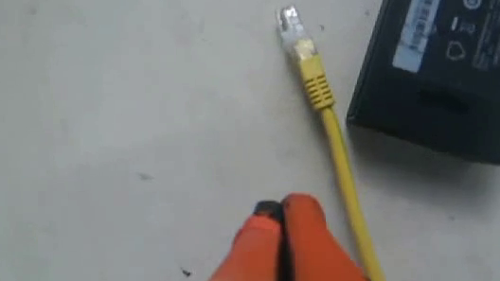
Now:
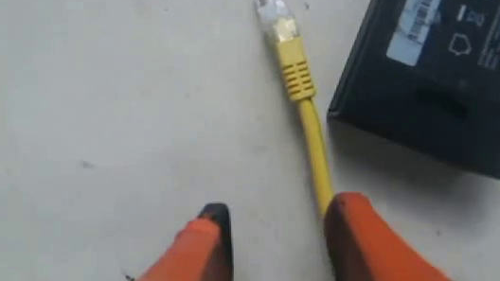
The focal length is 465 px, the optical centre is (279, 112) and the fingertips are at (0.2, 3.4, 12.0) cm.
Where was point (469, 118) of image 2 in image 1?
[468, 114]
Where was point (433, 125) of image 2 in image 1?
[437, 121]
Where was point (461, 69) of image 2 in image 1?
[458, 72]
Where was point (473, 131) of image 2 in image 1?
[473, 125]
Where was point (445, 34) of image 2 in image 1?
[442, 43]
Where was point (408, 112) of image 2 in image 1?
[414, 111]
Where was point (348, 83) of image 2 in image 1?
[361, 91]
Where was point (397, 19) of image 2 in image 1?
[399, 33]
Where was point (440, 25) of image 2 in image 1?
[437, 35]
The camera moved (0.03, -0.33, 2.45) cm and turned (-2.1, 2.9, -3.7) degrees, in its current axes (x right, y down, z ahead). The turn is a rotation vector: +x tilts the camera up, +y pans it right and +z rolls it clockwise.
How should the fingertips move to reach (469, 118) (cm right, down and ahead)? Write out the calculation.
Match in image 1: (468, 114)
Lens distortion: small
With the camera's turn undone = (468, 114) rotated by (2.1, -2.9, 3.7) degrees = (441, 108)
Disparity in x = 441 − 469 = -28 px
Pixels from centre = 441 − 279 = 162 px
Depth = (focal length × move right − pixels from centre × move ahead) / disparity = (465 × 0.03 − 162 × 2.45) / (-28) = (13.95 − 396.9) / (-28) = -382.95 / (-28) = 13.7 cm
Right of the camera = (x − centre x) × depth / focal length = (469 − 279) × 13.7 / 465 = 5.6 cm
Down from the camera = (y − centre y) × depth / focal length = (118 − 112) × 13.7 / 465 = 0.2 cm
From the fingertips = (right, down, depth) − fingertips = (5.6, 0.2, 13.7) − (0.2, 3.4, 12.0) = (5.4, -3.2, 1.7) cm
Between the fingers? no
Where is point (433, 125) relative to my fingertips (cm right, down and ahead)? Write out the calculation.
Match in image 1: (437, 121)
Lens distortion: small
With the camera's turn undone = (437, 121) rotated by (2.1, -2.9, 3.7) degrees = (411, 113)
Disparity in x = 411 − 433 = -22 px
Pixels from centre = 411 − 279 = 132 px
Depth = (focal length × move right − pixels from centre × move ahead) / disparity = (465 × 0.03 − 132 × 2.45) / (-22) = (13.95 − 323.4) / (-22) = -309.45 / (-22) = 14.1 cm
Right of the camera = (x − centre x) × depth / focal length = (433 − 279) × 14.1 / 465 = 4.7 cm
Down from the camera = (y − centre y) × depth / focal length = (125 − 112) × 14.1 / 465 = 0.4 cm
From the fingertips = (right, down, depth) − fingertips = (4.7, 0.4, 14.1) − (0.2, 3.4, 12.0) = (4.5, -3.0, 2.1) cm
Between the fingers? no
